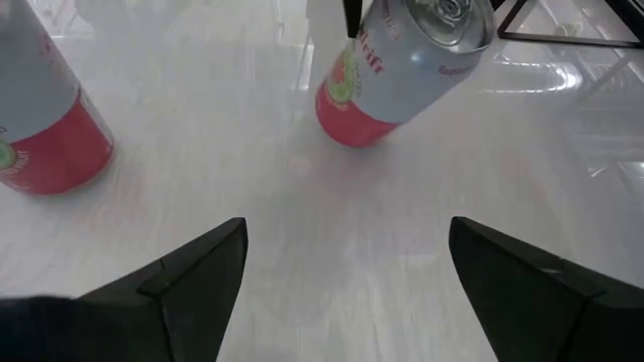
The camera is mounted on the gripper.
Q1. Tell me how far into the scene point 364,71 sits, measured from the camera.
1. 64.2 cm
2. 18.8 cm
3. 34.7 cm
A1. 2

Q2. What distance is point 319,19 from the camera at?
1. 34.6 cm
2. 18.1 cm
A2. 1

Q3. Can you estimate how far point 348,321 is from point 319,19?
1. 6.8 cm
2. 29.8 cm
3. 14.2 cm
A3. 2

